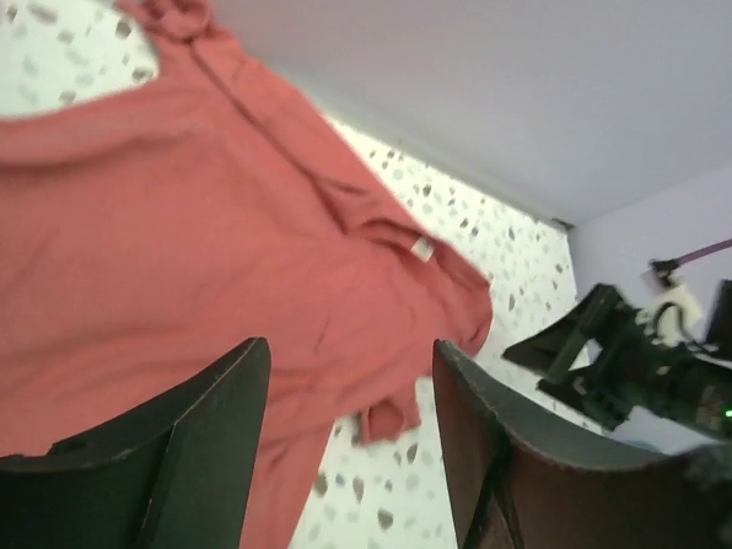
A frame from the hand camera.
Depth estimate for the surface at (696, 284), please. 70.3 cm.
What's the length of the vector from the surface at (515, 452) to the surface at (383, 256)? 47.0 cm.
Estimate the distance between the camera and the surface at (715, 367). 34.8 cm.
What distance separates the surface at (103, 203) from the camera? 37.0 cm.
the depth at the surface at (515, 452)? 6.8 cm.
